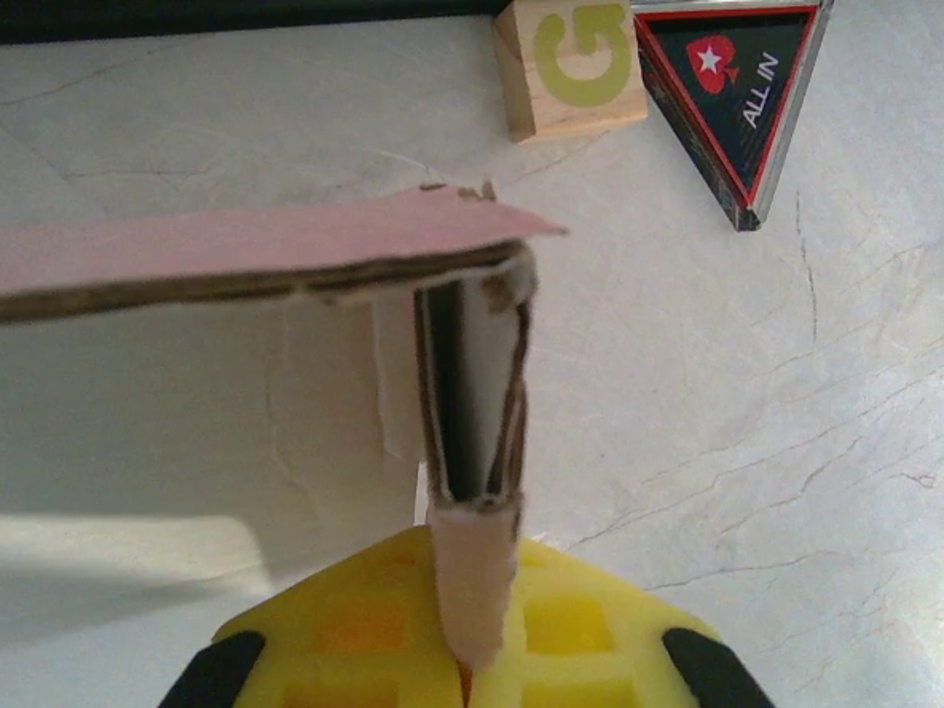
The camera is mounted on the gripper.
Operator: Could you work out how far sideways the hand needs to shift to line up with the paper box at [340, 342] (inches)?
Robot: 1.0in to the left to line up with the paper box at [340, 342].
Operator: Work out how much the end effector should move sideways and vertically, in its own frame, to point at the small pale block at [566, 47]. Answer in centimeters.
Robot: In the end effector's frame, pointing the fingers straight at the small pale block at [566, 47] calls for a shift of 2.4cm to the right and 6.7cm up.
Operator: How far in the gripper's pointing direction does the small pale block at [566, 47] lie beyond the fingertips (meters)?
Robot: 0.085m more.
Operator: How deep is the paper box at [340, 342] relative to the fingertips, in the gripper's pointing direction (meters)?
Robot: About 0.052m.
